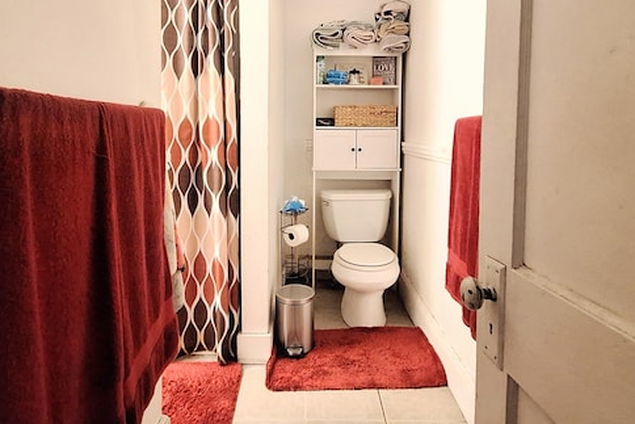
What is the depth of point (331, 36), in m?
3.258
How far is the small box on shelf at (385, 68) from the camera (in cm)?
332.2
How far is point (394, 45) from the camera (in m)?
3.164
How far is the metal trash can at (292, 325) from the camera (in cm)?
245.7
